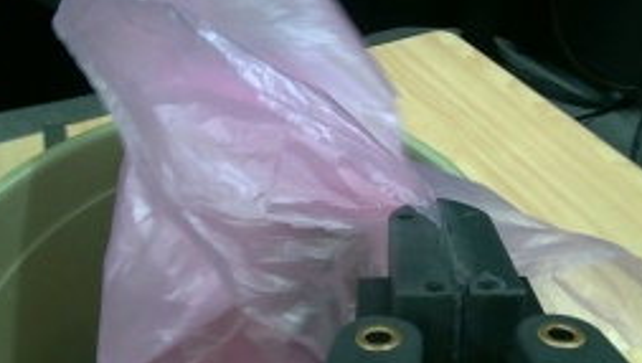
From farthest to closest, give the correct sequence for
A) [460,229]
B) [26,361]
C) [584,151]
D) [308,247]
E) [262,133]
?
[584,151] → [26,361] → [262,133] → [308,247] → [460,229]

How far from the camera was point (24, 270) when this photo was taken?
0.25 m

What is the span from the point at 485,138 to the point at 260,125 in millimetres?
472

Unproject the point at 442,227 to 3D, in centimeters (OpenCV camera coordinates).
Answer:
(2.2, 0.8, 9.8)

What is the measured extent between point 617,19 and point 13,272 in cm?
166.6

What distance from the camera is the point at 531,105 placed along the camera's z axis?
0.62 meters

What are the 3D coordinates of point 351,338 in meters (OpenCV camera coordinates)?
(0.004, 0.019, 0.066)

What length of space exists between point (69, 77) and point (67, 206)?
1.28 meters

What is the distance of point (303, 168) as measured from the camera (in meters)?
0.14

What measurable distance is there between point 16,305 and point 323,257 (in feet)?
0.59

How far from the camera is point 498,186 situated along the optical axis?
0.52 metres

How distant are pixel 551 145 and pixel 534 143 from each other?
0.76 inches

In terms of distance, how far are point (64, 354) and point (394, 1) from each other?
5.205 feet

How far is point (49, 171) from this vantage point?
0.828ft

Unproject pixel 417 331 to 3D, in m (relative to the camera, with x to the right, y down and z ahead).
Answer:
(0.012, 0.019, 0.067)

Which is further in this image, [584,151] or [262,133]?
[584,151]

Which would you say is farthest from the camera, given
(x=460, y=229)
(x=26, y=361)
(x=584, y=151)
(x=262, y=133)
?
(x=584, y=151)

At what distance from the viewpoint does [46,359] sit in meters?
0.26

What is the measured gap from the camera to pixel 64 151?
0.843 feet

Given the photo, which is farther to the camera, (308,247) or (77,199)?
(77,199)

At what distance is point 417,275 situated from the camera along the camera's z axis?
3.13 inches

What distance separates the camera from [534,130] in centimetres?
58.8

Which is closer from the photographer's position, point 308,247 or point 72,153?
point 308,247
